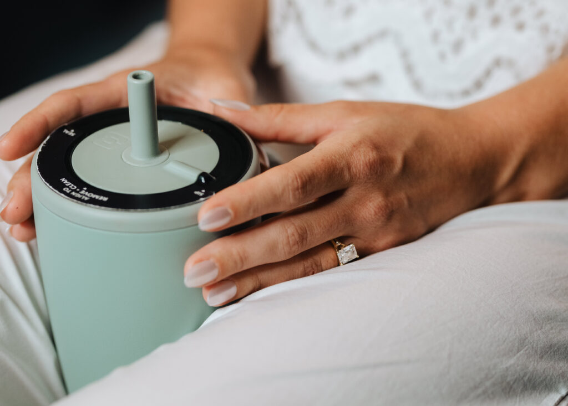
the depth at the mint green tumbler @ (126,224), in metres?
It's 0.328 m away.
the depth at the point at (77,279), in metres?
It's 0.347 m away.
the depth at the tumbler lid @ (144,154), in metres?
It's 0.359 m away.
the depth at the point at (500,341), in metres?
It's 0.337 m away.
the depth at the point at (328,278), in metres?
It's 0.357 m away.
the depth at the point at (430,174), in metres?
It's 0.400 m away.
